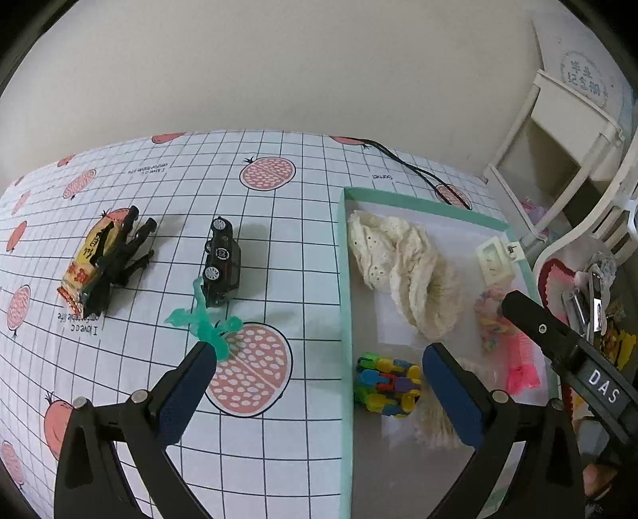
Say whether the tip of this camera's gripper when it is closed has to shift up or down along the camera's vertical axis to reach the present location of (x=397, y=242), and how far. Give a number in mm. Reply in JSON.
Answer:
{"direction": "up", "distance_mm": 59}

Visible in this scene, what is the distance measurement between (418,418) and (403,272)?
10.7 cm

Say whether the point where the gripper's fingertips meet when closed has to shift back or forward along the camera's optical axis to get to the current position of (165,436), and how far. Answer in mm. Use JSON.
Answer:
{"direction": "back", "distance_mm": 77}

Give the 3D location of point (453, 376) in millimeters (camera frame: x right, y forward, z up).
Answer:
(52, 77, -39)

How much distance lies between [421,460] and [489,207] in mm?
372

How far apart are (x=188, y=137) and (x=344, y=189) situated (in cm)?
27.1

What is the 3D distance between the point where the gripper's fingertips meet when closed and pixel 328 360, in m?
0.05

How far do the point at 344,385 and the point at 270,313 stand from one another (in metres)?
0.07

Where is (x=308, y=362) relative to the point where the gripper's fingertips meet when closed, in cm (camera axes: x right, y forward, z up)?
(-0.6, 3.5, -2.7)

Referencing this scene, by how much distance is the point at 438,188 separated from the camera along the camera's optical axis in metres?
0.31

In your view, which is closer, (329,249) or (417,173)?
(329,249)

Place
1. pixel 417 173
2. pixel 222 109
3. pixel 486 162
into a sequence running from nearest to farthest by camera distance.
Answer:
pixel 417 173 → pixel 222 109 → pixel 486 162

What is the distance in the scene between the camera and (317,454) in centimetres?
13.1

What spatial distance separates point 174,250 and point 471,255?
30.5 centimetres

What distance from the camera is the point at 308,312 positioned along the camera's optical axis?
185 millimetres

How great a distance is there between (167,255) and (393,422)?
0.23 metres

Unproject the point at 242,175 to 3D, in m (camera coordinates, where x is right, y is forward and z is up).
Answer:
(-0.087, 0.257, 0.114)

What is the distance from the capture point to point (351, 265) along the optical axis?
0.633 feet

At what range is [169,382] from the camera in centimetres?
6.9

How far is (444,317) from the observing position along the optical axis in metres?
0.18

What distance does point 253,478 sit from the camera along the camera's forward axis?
116mm

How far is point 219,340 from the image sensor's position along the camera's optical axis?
0.503 ft

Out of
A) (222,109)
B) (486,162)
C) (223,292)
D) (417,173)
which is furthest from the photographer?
(486,162)

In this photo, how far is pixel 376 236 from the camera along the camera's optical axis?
0.594 feet

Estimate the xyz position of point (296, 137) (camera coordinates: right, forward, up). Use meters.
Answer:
(-0.032, 0.314, 0.197)

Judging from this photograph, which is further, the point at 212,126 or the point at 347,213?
the point at 212,126

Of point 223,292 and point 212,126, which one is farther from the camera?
point 212,126
